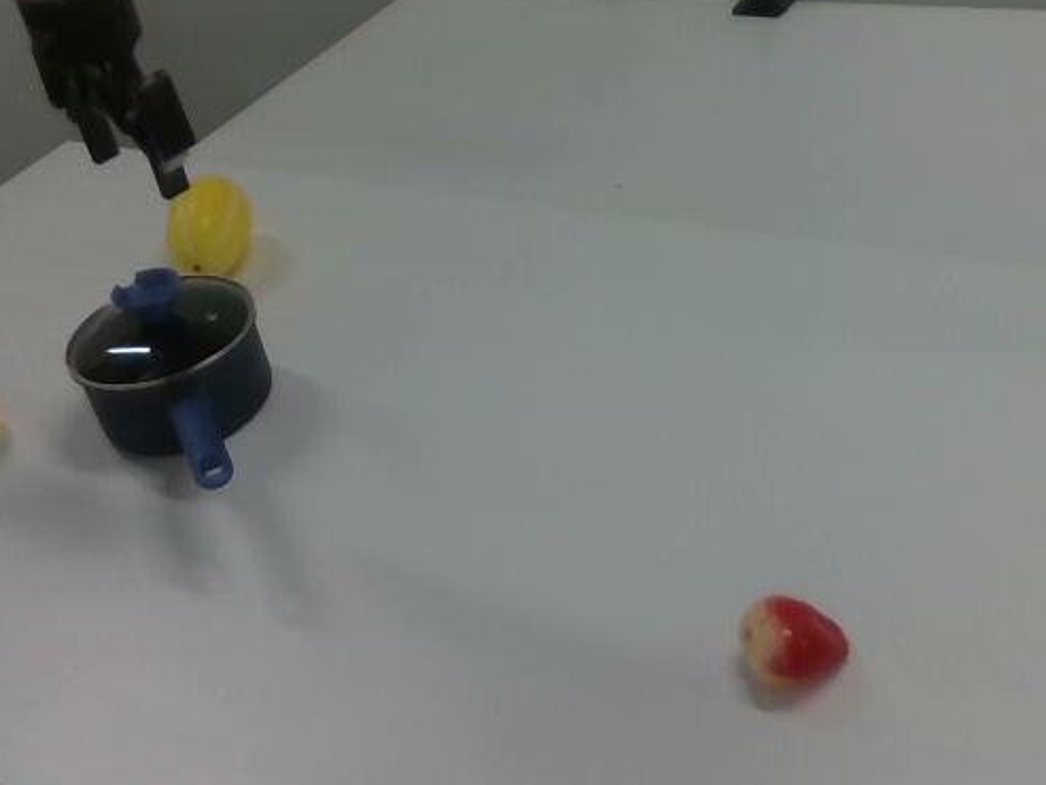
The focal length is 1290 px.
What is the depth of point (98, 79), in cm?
93.2
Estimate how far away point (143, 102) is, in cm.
90.4
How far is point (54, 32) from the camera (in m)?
0.89
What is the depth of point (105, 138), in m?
1.02
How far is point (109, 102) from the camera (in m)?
0.93
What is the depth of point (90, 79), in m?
0.94
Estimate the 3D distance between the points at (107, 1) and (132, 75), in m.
0.06
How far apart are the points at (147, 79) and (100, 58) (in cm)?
3.5
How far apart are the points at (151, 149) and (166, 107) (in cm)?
3.8
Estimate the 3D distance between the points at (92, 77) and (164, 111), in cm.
6.8
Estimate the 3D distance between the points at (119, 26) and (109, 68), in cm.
3.2
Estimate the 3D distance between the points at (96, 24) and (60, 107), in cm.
13.7
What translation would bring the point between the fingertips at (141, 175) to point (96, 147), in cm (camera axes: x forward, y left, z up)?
1.1, 3.9, 2.3
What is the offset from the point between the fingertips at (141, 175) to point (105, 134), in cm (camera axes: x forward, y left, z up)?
1.4, 3.3, 3.3
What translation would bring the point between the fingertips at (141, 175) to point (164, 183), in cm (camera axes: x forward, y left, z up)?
-4.1, -3.1, -1.0
